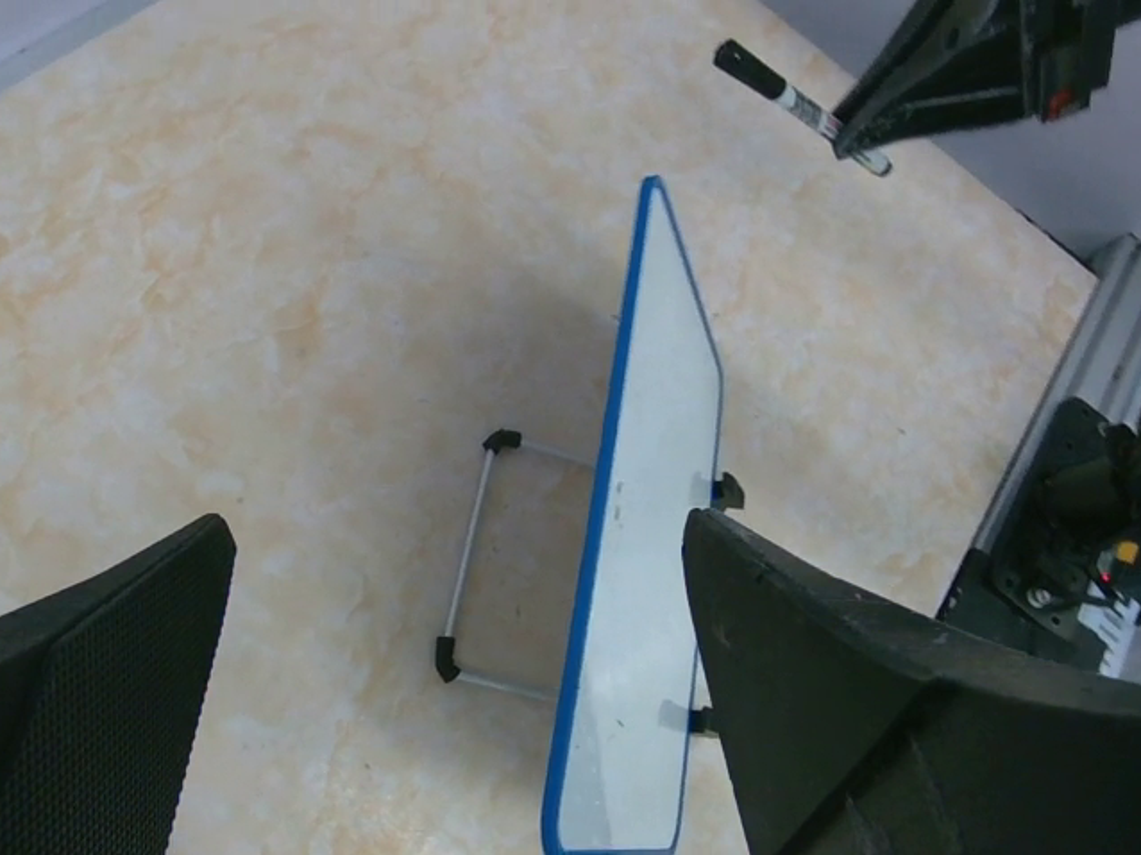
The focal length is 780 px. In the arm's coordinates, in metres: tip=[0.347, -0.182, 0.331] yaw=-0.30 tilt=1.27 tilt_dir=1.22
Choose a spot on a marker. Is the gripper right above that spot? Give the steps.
Marker: pixel (737, 61)
Spot straight below the gripper: (355, 673)
Offset right in the picture ≈ 0.141 m
Offset up in the picture ≈ 0.244 m
Picture right, in the arm's axes = (cos(yaw), sin(yaw)) = (cos(-0.30), sin(-0.30)) = (0.955, -0.296)
Picture up, in the arm's axes = (-sin(yaw), cos(yaw)) = (0.296, 0.955)
Move = offset right × picture right + offset up × picture up = 0.141 × (0.955, -0.296) + 0.244 × (0.296, 0.955) = (0.207, 0.191) m
New position = tip + move = (0.347, -0.182) + (0.207, 0.191) = (0.554, 0.009) m
Length of the move = √(0.207² + 0.191²) = 0.282 m
Lined up (within 0.02 m)? 0.282 ≥ 0.02, so no
